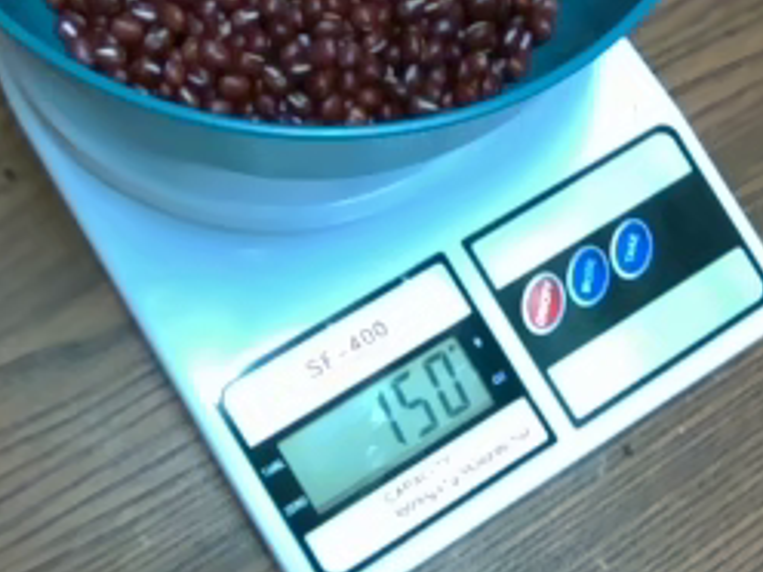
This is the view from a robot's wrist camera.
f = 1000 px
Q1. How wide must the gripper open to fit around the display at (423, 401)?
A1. 2.0 centimeters

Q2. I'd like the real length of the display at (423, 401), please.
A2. 5.1 centimeters

